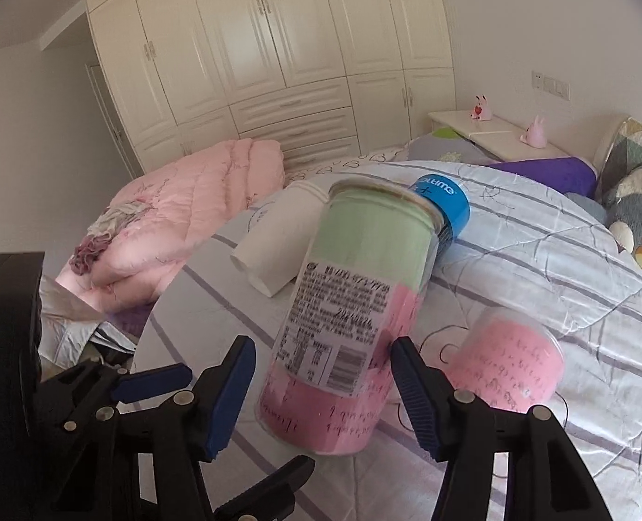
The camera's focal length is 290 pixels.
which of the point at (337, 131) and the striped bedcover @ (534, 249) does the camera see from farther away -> the point at (337, 131)
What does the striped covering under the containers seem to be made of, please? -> It seems to be made of quilted fabric.
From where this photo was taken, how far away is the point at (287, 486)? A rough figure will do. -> roughly 9 cm
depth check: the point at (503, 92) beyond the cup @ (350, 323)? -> yes
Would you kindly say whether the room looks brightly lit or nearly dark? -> The room looks fairly brightly lit, with soft and even light.
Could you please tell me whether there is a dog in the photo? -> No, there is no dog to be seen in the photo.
